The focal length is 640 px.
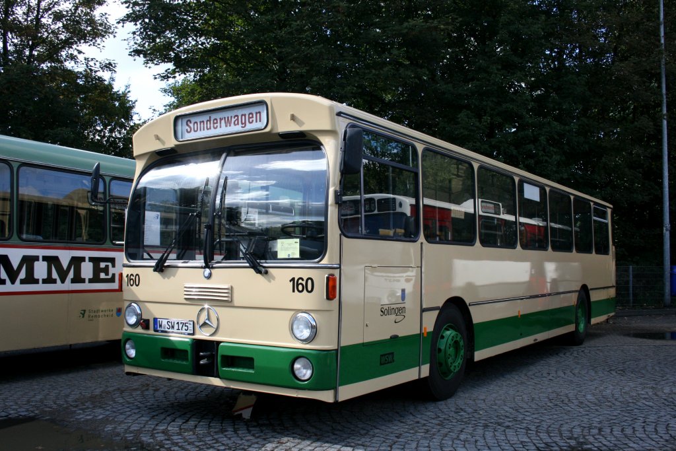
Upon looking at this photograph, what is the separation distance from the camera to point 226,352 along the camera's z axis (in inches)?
223

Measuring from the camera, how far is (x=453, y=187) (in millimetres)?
7824

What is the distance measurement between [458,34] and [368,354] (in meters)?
19.6

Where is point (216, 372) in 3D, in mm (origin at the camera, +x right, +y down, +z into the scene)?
(-1089, 1317, 5734)

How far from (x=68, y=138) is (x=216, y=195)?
16132 millimetres

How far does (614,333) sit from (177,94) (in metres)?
21.9

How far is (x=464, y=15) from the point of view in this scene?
23.0m

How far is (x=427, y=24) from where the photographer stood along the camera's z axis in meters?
19.6

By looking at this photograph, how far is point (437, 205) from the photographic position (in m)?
7.38

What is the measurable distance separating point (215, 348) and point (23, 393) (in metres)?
3.10

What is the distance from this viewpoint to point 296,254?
5.50m

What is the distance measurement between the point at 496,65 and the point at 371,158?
1618 cm

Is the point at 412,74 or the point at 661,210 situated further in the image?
the point at 661,210

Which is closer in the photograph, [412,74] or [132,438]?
[132,438]

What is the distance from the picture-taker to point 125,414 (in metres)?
6.44

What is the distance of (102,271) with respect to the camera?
9305 mm

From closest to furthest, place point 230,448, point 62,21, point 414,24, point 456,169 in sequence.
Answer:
1. point 230,448
2. point 456,169
3. point 414,24
4. point 62,21

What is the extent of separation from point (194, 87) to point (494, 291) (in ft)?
62.4

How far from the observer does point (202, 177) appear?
620cm

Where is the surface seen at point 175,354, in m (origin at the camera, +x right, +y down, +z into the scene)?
(-1.53, 1.22, 6.03)

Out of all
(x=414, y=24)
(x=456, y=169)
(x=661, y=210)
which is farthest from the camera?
(x=661, y=210)

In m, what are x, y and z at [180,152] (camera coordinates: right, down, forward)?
(-1.60, -0.74, 6.51)

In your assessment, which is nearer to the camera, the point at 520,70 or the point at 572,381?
the point at 572,381
